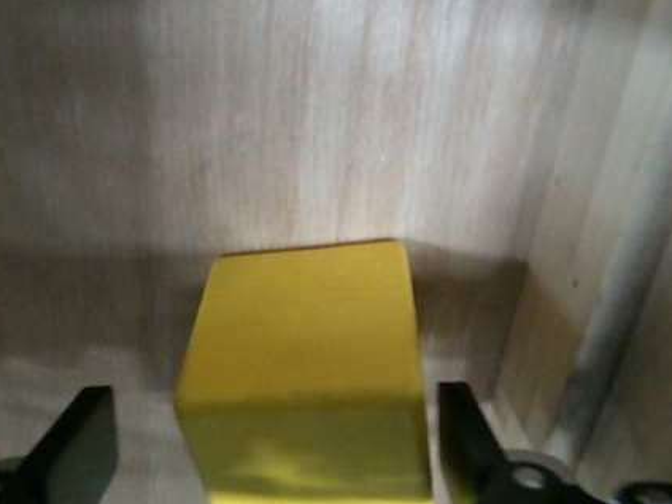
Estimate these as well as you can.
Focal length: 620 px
Question: Find how much the yellow block at 304,387 is above or below the end effector axis, per the wrist camera.
Answer: 0.8 inches up

